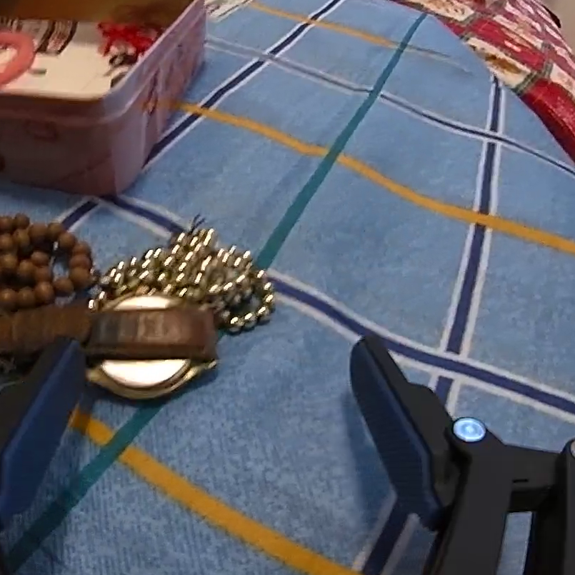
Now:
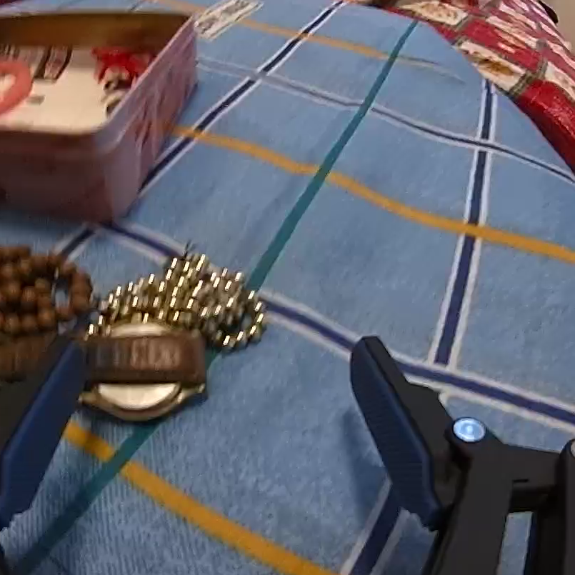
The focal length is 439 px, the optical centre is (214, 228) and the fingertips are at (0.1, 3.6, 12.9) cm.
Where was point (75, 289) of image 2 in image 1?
[75, 262]
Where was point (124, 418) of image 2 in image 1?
[127, 397]
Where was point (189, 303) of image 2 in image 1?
[197, 277]
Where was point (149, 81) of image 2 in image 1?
[158, 54]
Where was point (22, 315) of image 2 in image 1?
[18, 287]
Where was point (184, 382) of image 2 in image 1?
[193, 358]
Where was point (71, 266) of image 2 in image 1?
[72, 237]
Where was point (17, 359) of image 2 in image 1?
[14, 333]
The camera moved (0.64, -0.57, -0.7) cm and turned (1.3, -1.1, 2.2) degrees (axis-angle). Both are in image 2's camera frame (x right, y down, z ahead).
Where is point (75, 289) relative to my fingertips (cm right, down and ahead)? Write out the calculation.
In image 1: (75, 262)
Lens distortion: too large to triangulate
Estimated depth ~ 16.1 cm
Right of the camera ~ -5.3 cm
Down from the camera ~ 2.3 cm
Offset = (right, down, depth) - fingertips = (-5.3, 2.3, 16.1) - (0.1, 3.6, 12.9) = (-5.4, -1.3, 3.2) cm
Between the fingers? no
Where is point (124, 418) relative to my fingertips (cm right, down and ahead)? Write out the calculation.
In image 1: (127, 397)
Lens distortion: too large to triangulate
Estimated depth ~ 12.7 cm
Right of the camera ~ -2.8 cm
Down from the camera ~ 6.0 cm
Offset = (right, down, depth) - fingertips = (-2.8, 6.0, 12.7) - (0.1, 3.6, 12.9) = (-2.9, 2.4, -0.2) cm
Between the fingers? no
